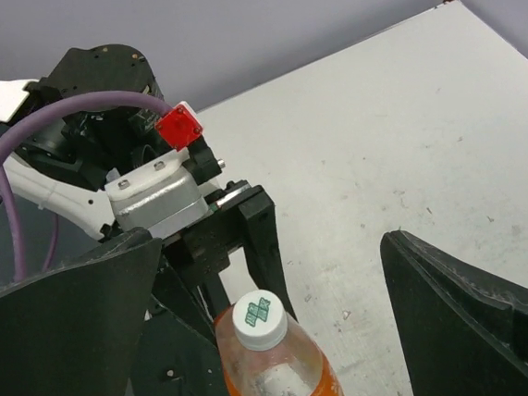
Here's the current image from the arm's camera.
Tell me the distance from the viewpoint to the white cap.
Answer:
22.5 centimeters.
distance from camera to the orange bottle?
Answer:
22.7 centimeters.
